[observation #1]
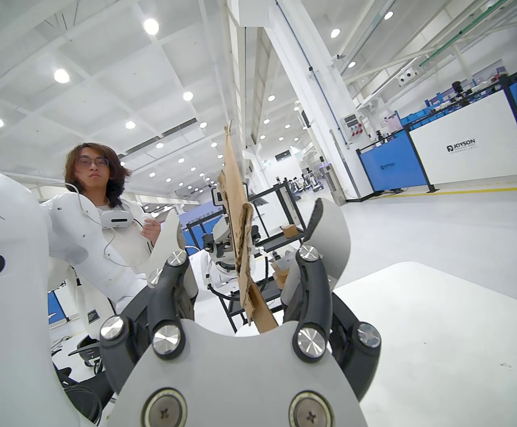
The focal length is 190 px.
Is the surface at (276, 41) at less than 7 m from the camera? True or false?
True.
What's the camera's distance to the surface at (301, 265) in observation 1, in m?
0.08 m.
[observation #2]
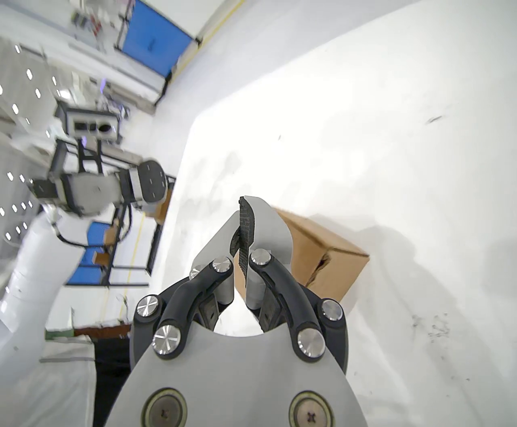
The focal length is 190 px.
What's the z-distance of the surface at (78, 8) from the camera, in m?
2.58 m.
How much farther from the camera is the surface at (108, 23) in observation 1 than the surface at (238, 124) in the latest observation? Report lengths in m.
2.01 m.
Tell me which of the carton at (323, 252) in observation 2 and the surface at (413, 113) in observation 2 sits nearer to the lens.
The carton at (323, 252) in observation 2.
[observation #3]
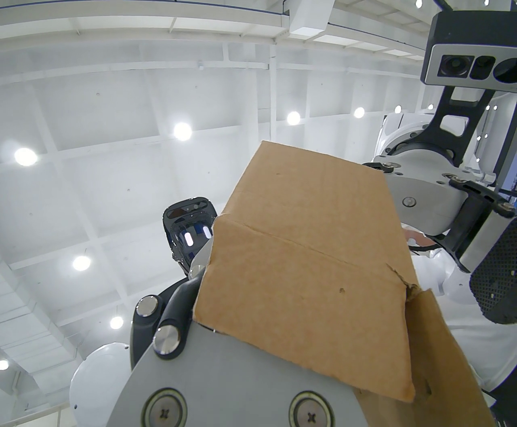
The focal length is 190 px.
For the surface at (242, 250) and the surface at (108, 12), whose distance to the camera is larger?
The surface at (108, 12).
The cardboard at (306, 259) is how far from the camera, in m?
0.06 m.
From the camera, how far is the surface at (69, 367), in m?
4.24 m.
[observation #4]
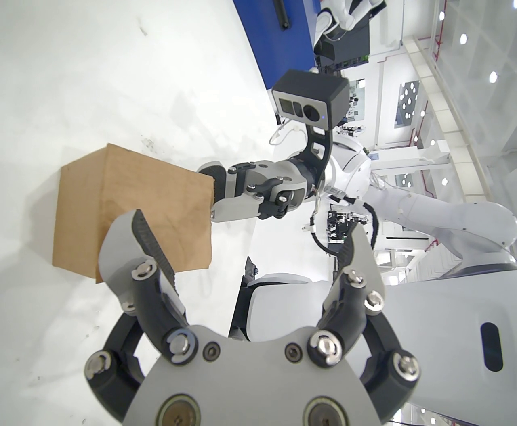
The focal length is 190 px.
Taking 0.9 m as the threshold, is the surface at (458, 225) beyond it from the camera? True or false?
False.
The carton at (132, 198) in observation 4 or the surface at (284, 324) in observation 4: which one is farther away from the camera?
The surface at (284, 324) in observation 4.
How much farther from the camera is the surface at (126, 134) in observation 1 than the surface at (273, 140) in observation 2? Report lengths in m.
3.95 m.
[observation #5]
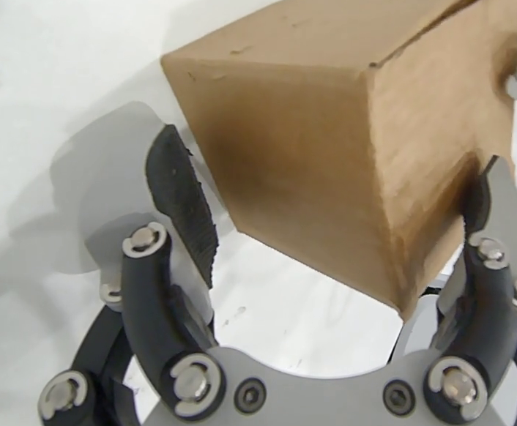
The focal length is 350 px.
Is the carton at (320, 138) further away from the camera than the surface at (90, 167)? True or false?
False.
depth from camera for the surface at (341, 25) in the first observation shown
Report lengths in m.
3.72 m.
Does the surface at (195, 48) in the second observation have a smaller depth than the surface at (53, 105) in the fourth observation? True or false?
False.
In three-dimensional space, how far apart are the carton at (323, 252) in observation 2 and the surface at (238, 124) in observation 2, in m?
0.34 m.
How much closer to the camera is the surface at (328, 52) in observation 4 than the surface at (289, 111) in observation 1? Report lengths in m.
2.79 m.
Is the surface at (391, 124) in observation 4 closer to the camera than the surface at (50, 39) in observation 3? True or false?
False.
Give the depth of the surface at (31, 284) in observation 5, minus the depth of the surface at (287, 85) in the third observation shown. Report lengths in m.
-3.55 m.
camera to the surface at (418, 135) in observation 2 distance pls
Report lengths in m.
0.16 m.
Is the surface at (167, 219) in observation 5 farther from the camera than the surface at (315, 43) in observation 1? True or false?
False.
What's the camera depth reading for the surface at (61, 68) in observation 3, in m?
2.57 m.
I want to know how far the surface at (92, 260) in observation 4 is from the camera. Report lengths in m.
0.10 m.
